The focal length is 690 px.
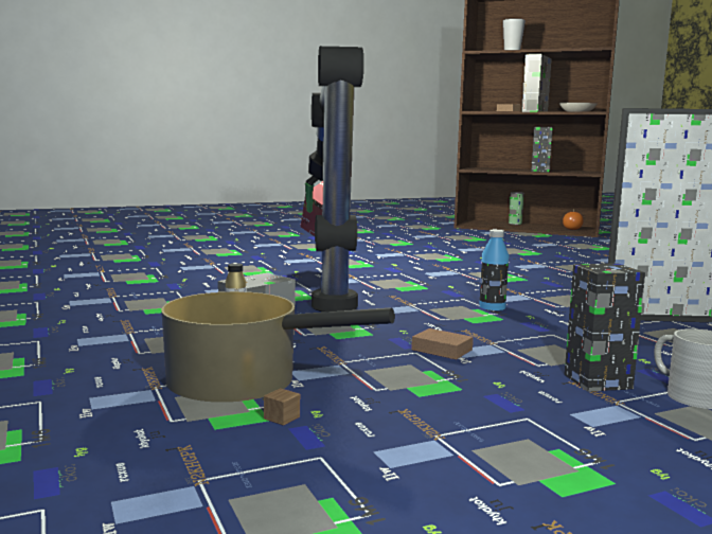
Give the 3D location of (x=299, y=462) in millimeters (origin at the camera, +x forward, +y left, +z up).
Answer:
(802, 67, -228)

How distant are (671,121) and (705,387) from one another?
0.422 m

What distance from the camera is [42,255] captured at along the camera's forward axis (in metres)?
2.036

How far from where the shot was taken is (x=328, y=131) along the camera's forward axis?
4.545ft

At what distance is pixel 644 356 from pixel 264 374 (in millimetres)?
679

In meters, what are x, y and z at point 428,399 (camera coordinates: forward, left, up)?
(0.999, -0.105, -0.193)

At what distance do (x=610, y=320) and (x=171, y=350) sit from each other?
2.127 feet

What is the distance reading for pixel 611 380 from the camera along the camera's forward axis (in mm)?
1050

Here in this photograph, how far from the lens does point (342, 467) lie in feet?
2.599

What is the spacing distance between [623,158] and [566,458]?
533 millimetres

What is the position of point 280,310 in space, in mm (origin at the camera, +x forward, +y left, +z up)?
(1113, 123, -71)

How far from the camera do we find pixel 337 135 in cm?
138.1

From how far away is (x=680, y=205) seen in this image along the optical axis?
3.727 ft

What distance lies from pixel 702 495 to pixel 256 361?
574mm

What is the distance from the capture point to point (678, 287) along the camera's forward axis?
1.162 metres

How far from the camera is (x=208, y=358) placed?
0.959 m

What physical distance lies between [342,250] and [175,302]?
46.7cm

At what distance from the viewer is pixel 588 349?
104.0cm
